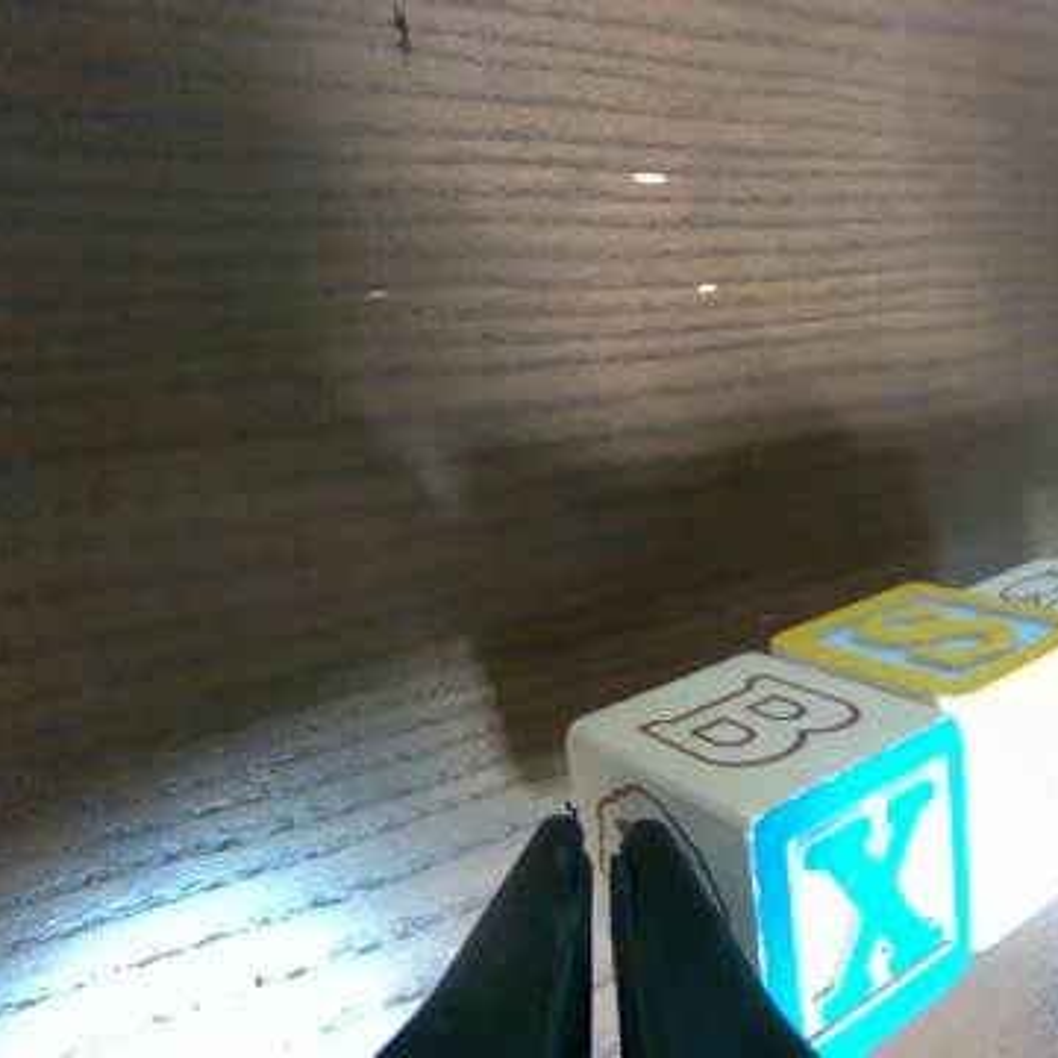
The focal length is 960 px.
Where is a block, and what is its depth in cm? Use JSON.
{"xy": [797, 777], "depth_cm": 8.7}
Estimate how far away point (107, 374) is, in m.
0.100
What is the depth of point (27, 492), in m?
0.096
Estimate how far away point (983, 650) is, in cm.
10.8
